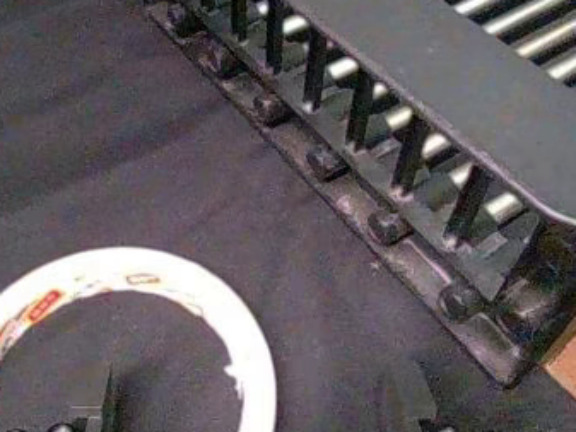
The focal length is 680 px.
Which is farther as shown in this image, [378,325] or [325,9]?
[378,325]

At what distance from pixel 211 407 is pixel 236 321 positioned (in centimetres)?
2.5

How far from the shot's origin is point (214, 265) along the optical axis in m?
0.218

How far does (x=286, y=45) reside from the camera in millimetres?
260

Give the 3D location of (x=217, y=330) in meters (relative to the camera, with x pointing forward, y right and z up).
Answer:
(0.201, -0.021, -0.034)

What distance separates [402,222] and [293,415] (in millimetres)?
67

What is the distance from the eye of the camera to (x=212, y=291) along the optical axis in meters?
0.201

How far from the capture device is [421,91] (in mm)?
144

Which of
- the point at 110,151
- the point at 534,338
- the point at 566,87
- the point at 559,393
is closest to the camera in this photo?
the point at 566,87

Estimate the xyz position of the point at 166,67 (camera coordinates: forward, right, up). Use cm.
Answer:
(27.4, -5.1, 6.2)

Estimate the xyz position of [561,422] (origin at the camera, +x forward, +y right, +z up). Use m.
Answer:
(0.193, 0.074, -0.056)

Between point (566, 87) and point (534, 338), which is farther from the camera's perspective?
point (534, 338)

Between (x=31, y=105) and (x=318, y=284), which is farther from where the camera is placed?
(x=31, y=105)

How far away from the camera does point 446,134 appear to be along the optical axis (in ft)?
0.456

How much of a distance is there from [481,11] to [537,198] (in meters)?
0.185

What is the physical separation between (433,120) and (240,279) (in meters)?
0.096

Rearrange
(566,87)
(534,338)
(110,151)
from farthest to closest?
(110,151), (534,338), (566,87)

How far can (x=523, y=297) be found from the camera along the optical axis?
6.87 inches

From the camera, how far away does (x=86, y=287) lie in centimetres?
20.7

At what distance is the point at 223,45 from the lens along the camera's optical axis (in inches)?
10.29

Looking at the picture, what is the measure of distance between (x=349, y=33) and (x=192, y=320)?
0.100 meters

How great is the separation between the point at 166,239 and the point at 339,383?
73mm

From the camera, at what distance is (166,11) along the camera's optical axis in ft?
0.938
